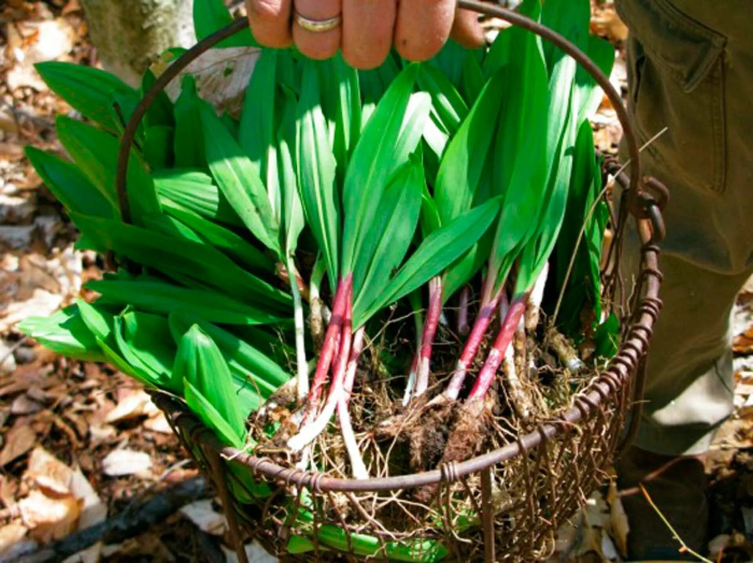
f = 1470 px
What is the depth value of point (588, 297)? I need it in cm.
About 76.9 cm.
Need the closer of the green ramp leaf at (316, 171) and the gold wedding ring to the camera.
The gold wedding ring.
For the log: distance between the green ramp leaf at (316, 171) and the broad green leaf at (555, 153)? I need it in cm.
About 12.6 cm.
